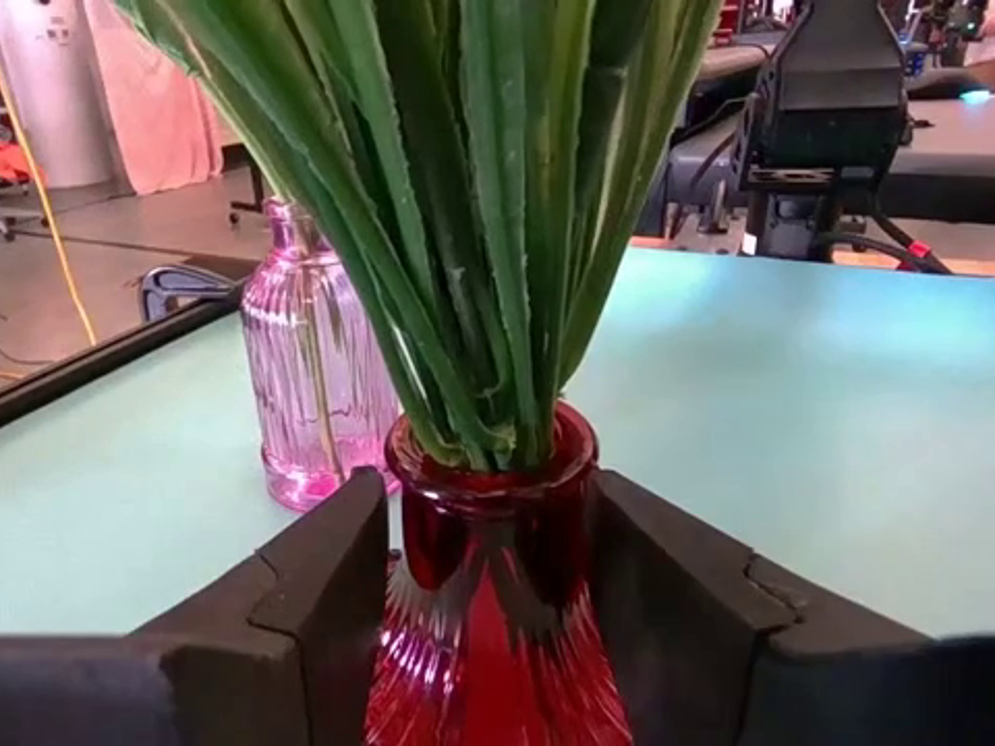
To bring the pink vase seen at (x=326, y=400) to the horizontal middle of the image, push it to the right.
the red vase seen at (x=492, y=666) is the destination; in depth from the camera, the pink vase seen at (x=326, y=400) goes closer
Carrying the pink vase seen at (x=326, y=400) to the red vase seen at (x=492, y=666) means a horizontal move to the right in the frame.
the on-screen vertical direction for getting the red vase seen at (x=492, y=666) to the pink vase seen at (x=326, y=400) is up
